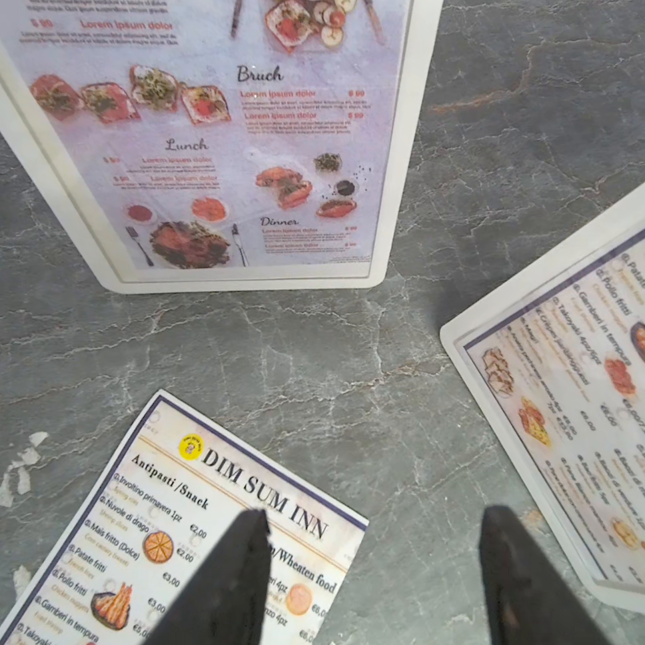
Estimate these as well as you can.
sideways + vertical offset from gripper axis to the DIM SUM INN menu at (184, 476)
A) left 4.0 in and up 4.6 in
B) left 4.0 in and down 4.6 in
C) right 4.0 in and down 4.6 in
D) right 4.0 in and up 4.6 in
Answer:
B)
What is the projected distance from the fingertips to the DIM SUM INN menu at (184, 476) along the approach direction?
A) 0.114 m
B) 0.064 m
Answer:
A)
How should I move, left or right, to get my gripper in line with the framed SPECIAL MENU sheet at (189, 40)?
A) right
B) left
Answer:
B)
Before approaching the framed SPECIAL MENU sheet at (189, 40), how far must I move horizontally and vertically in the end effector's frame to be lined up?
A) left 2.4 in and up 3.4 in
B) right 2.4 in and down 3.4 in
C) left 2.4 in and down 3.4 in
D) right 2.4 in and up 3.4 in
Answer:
A)
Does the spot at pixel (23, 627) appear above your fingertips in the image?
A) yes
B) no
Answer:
B)
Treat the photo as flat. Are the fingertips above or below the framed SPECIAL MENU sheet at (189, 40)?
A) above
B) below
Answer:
B)
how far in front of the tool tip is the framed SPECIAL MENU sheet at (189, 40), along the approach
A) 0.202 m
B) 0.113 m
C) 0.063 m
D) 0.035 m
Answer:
B)
